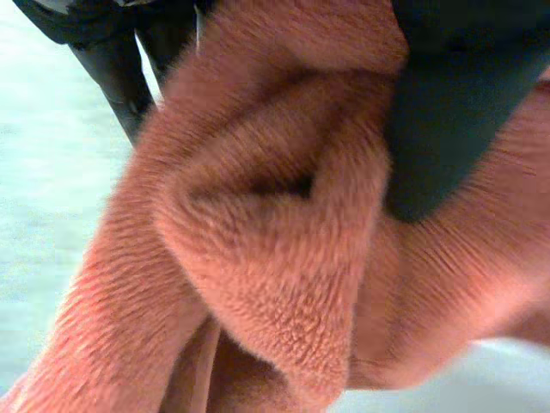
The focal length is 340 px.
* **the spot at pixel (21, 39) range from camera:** 0.521 m
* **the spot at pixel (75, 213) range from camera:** 0.537 m
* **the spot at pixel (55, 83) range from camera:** 0.537 m
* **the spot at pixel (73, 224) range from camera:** 0.534 m
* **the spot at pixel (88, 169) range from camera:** 0.551 m
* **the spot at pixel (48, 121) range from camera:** 0.529 m
